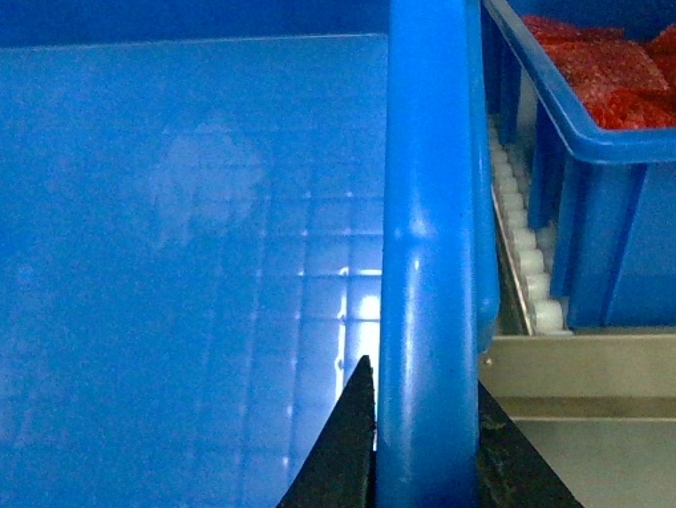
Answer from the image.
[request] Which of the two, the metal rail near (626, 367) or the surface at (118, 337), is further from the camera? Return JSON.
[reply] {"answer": "metal rail near (626, 367)"}
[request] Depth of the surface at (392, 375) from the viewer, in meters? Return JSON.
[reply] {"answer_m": 0.082}
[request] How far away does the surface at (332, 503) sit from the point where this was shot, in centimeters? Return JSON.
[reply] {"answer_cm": 6.8}
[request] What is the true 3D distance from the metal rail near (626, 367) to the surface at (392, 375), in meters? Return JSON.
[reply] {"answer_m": 0.391}
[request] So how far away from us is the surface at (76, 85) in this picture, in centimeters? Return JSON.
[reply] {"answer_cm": 32.9}
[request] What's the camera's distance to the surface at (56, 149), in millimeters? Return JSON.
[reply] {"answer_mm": 313}
